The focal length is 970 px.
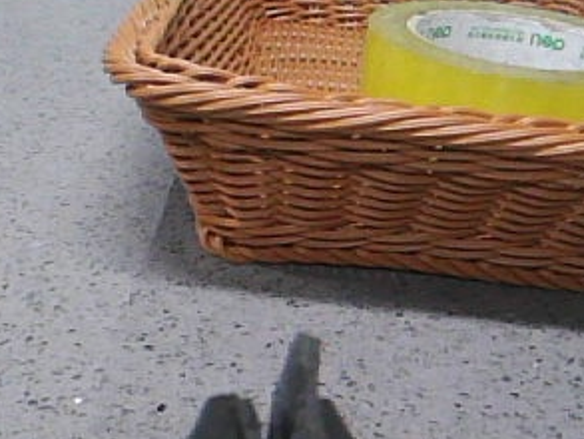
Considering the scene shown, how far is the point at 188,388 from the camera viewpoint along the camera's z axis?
253 mm

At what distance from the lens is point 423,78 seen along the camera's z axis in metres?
0.326

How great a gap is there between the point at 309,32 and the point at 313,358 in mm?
443

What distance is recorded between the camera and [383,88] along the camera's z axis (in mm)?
343

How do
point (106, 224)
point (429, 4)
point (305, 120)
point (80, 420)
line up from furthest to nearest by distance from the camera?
point (429, 4)
point (106, 224)
point (305, 120)
point (80, 420)

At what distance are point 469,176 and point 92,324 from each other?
0.376ft

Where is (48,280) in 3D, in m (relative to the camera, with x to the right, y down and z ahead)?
(-0.074, 0.018, 0.296)

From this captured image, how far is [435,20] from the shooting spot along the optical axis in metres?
0.388

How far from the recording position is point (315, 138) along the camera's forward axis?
269 mm

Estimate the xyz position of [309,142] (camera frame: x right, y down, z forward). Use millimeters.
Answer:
(5, -21, 271)

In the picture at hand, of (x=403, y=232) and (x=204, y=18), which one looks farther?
(x=204, y=18)

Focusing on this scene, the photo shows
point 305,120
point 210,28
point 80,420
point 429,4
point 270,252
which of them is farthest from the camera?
point 210,28

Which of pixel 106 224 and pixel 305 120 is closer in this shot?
pixel 305 120

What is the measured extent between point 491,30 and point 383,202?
139 mm

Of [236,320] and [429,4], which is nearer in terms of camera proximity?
[236,320]

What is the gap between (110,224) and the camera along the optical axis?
0.335 metres

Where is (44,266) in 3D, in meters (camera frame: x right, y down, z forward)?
(-0.077, 0.015, 0.303)

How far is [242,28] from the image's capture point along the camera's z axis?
0.489m

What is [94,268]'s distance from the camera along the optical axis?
305mm

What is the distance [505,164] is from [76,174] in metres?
0.173

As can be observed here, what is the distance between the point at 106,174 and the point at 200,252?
2.80 inches

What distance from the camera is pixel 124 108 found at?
1.449 feet

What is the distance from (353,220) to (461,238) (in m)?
0.034
